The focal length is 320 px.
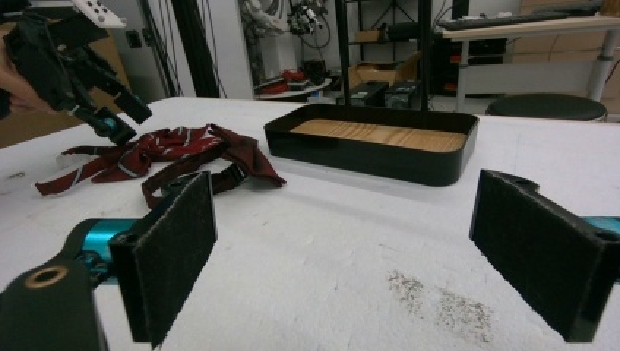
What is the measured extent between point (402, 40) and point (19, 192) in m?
2.764

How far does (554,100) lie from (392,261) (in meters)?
1.177

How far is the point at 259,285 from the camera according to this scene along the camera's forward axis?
0.179 metres

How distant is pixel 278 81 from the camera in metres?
2.795

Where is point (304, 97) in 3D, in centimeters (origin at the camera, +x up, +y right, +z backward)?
(69.0, -3.8, -278.5)

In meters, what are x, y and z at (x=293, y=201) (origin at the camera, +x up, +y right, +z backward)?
(-0.020, -0.013, -0.255)

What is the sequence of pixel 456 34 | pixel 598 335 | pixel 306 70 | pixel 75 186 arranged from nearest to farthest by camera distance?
pixel 598 335 < pixel 75 186 < pixel 456 34 < pixel 306 70

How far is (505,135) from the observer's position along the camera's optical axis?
1.047 ft

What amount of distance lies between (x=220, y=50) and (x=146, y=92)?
571 mm

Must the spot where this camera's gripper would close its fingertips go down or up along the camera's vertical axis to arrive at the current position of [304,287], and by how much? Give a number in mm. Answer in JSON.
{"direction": "down", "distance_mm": 53}

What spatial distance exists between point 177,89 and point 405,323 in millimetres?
1365

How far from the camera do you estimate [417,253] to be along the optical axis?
0.187 m

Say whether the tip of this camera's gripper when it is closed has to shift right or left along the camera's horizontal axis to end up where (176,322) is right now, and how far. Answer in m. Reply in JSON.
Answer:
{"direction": "left", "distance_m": 0.078}

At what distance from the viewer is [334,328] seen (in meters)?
0.150

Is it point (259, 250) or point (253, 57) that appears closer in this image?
point (259, 250)

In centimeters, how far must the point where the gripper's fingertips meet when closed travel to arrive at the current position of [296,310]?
7.9

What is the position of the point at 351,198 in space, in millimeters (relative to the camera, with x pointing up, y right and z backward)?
(-17, 33, -250)

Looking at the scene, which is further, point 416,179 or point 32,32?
point 32,32

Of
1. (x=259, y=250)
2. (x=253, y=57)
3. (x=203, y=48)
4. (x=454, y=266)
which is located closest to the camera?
(x=454, y=266)

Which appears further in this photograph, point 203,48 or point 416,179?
point 203,48

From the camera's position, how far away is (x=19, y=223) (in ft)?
0.896

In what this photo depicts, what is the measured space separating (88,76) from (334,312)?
35.9 cm

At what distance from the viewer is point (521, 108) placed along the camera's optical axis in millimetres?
1006

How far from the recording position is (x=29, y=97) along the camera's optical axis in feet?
0.993

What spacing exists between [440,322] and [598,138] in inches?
10.68

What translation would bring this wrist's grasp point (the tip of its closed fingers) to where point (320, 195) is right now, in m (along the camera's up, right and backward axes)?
(-0.007, 0.001, -0.146)

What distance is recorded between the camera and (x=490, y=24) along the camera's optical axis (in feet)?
4.054
